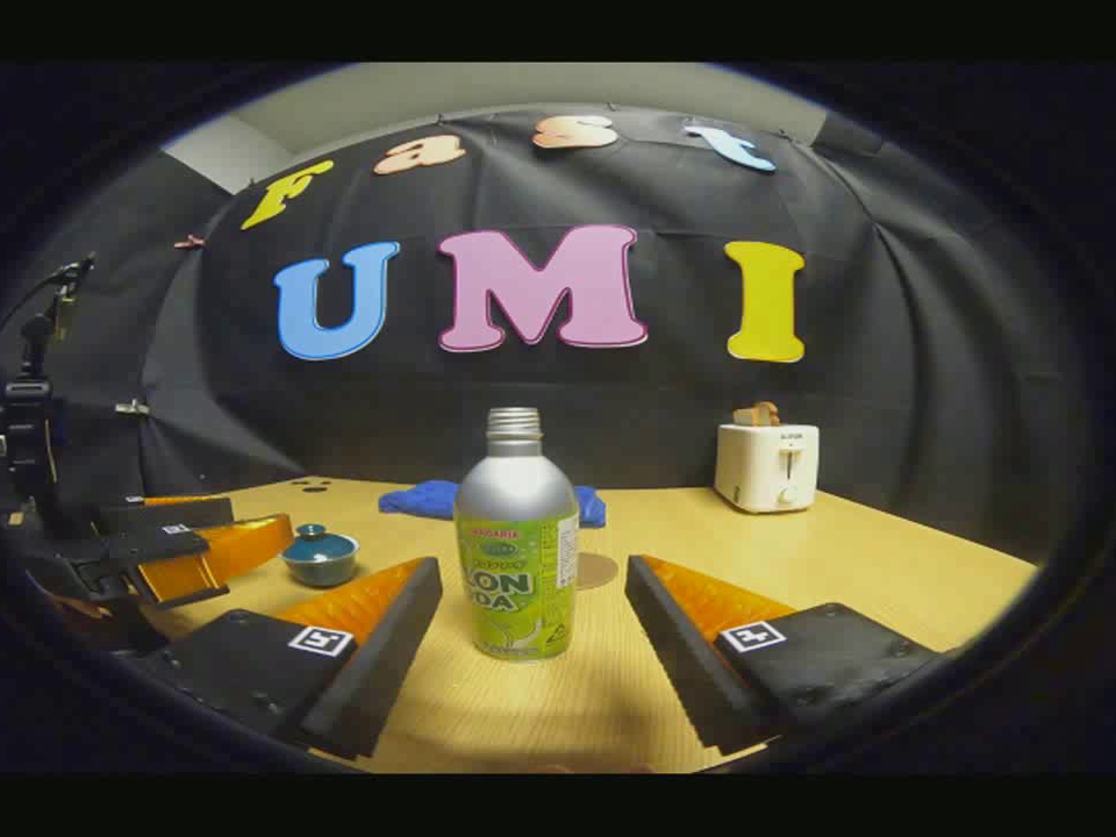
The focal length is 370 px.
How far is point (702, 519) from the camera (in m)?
0.482
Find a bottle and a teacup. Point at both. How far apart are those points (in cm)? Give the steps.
Bottle: pixel (516, 546), depth ≈ 16.6 cm
Teacup: pixel (320, 557), depth ≈ 27.2 cm
Difference across the image ≈ 19.1 cm
Depth difference = 27.2 - 16.6 = 10.6 cm
Total distance = √(difference across the image² + depth difference²) = √(19.1² + 10.6²) = 21.8 cm
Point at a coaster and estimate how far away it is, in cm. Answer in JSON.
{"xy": [598, 570], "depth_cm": 34.7}
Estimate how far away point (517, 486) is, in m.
0.169
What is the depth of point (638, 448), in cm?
65.9
